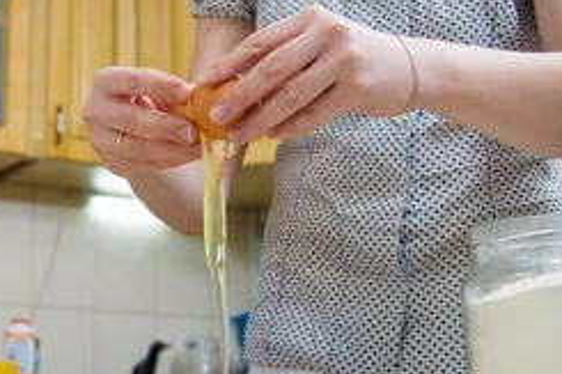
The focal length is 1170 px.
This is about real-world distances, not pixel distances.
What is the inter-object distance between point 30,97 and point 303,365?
2.09 m

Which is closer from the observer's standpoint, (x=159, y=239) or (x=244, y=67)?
(x=244, y=67)

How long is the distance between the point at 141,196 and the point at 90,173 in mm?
1956

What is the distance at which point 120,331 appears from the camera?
315cm

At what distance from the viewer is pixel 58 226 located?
3113mm

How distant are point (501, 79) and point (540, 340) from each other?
0.21 metres

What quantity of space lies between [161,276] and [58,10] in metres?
0.80

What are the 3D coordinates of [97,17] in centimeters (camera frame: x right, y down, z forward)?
(-48, -45, 305)

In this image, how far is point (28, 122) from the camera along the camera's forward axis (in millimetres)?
2845

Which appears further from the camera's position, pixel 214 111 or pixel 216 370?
pixel 216 370

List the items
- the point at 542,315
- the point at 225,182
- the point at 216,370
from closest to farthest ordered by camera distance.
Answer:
the point at 542,315, the point at 225,182, the point at 216,370

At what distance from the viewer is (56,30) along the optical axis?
9.72ft

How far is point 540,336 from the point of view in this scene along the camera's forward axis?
630 mm

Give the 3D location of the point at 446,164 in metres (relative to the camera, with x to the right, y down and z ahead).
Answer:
(0.13, -0.02, 0.94)

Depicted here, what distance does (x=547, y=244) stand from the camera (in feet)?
2.12

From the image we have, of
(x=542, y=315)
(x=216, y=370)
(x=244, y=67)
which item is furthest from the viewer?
(x=216, y=370)

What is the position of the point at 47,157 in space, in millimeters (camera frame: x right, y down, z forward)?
(-576, -73, 2838)

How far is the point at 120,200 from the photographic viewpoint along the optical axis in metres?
3.24

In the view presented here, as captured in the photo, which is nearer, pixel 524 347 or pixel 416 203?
pixel 524 347

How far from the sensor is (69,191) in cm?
315

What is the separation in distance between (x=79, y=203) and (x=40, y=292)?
28cm

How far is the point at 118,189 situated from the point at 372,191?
7.47 feet

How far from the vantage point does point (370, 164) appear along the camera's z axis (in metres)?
0.95
